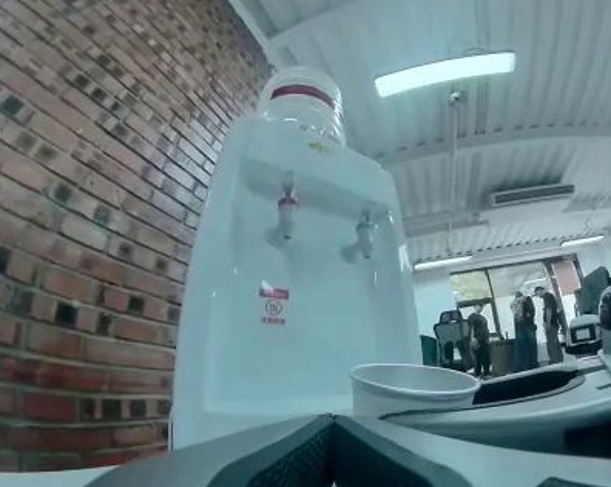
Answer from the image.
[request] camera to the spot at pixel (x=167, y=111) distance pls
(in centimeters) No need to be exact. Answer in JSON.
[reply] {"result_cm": 70}
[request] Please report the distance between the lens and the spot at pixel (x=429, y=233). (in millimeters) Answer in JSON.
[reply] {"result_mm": 3623}
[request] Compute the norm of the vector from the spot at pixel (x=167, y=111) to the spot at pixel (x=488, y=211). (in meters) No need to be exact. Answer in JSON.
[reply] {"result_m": 3.84}
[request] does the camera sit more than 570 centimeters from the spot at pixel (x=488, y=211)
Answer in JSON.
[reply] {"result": false}
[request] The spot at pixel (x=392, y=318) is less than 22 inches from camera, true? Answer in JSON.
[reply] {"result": true}
